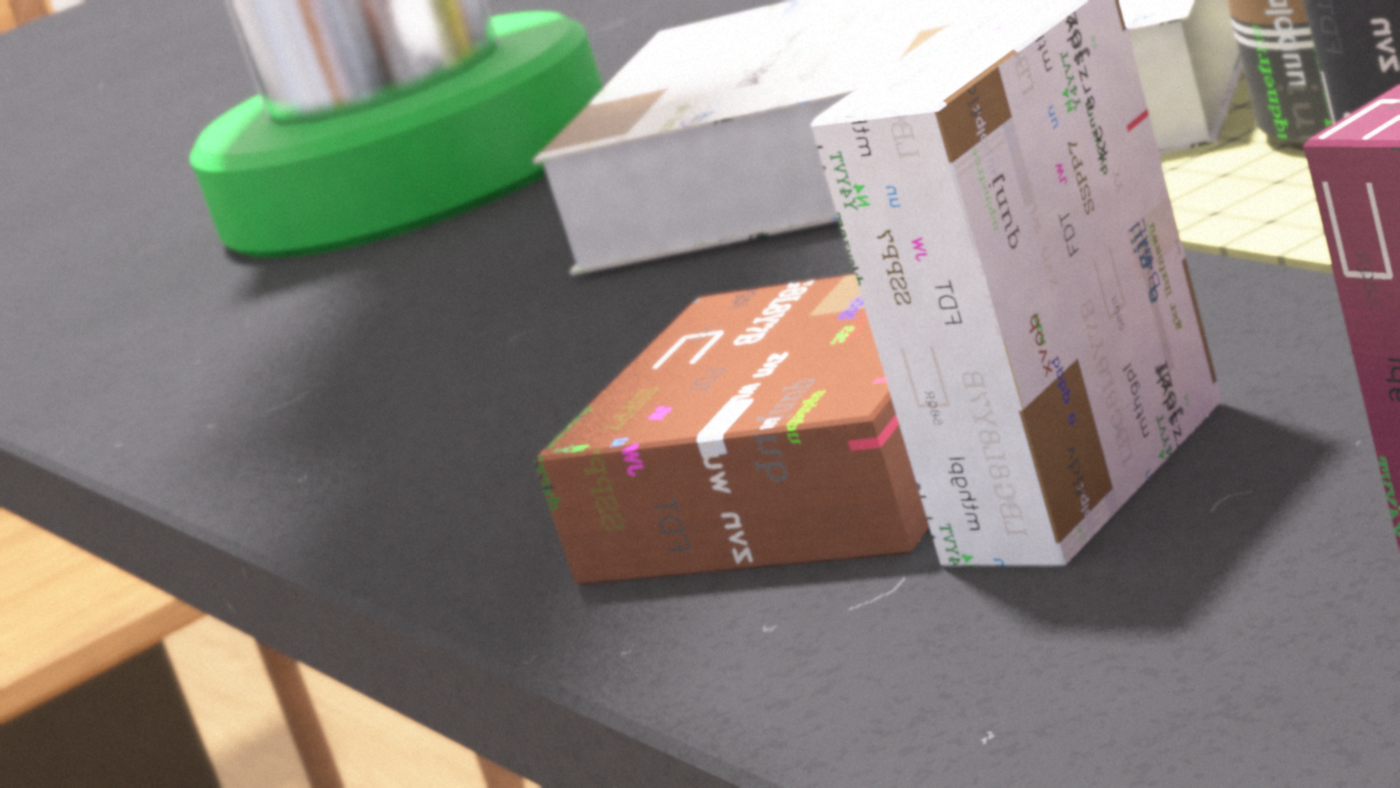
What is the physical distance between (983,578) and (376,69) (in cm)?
42.0

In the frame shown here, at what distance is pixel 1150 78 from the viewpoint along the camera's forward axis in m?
0.69

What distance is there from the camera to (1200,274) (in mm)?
609

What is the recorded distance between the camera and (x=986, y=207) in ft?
1.55

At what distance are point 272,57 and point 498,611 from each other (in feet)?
1.21

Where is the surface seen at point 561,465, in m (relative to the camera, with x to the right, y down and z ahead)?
(-0.027, 0.014, 0.537)

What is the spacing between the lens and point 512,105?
856 millimetres

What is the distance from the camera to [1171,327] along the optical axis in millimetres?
522

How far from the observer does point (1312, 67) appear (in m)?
0.64

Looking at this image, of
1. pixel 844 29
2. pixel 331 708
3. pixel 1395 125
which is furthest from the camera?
pixel 331 708

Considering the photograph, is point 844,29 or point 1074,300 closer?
point 1074,300

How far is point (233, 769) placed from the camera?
2779 mm

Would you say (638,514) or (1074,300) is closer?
(1074,300)

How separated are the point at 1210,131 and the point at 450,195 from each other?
0.26 meters

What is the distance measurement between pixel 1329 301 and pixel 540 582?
170mm

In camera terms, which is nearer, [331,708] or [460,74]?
[460,74]

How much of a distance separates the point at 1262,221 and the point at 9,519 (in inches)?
66.71

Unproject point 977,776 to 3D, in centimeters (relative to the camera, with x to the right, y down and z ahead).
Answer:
(4.2, 5.8, 42.8)

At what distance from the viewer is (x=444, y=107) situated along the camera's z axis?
84.7cm

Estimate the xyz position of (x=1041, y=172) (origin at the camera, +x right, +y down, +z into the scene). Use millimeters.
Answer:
(59, -38, 487)

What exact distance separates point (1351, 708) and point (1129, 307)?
0.380ft

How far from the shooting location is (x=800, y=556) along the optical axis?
1.719 ft

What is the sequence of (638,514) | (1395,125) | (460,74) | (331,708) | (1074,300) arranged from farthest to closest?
(331,708)
(460,74)
(638,514)
(1074,300)
(1395,125)
